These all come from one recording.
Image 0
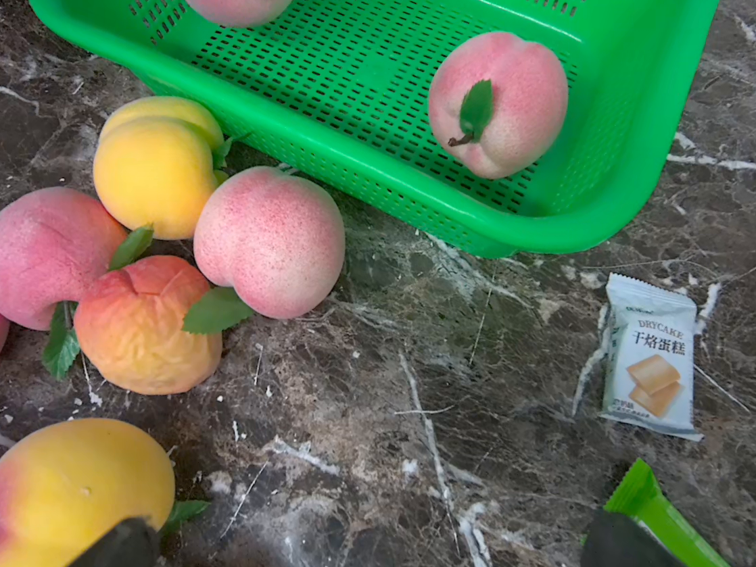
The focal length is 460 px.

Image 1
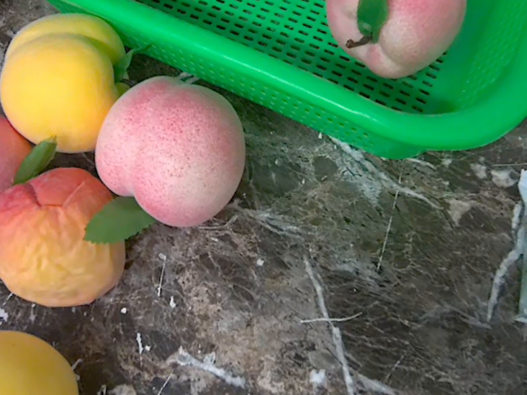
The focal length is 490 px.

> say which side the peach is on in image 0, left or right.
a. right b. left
a. right
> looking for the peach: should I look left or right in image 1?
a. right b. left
b. left
